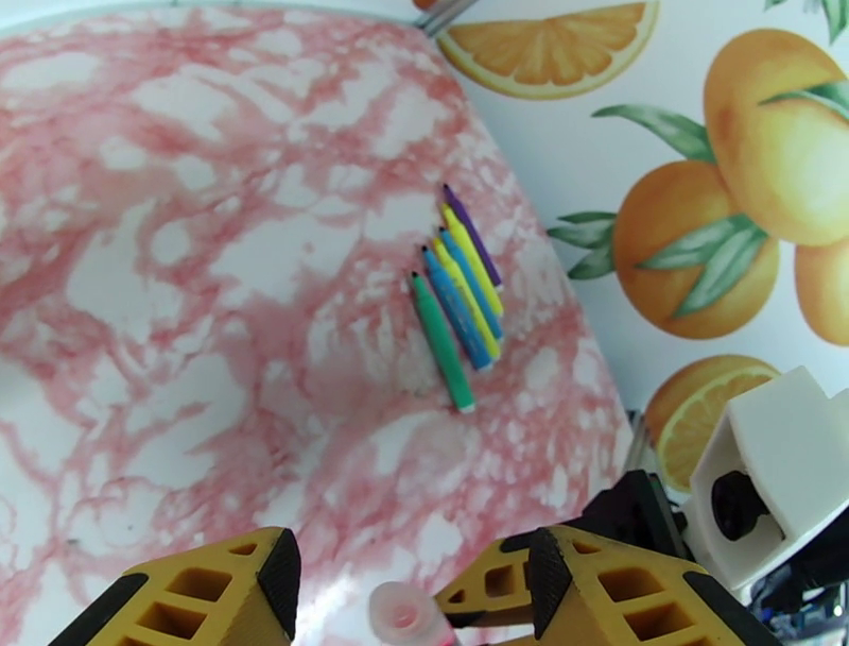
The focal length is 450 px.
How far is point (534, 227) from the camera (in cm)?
57.7
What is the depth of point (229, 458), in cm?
23.0
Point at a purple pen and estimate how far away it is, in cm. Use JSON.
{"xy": [449, 196], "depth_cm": 44.1}
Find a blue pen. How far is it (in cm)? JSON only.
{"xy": [461, 319], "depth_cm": 39.0}
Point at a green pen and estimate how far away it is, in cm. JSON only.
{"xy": [440, 341], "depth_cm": 36.7}
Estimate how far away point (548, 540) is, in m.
0.082
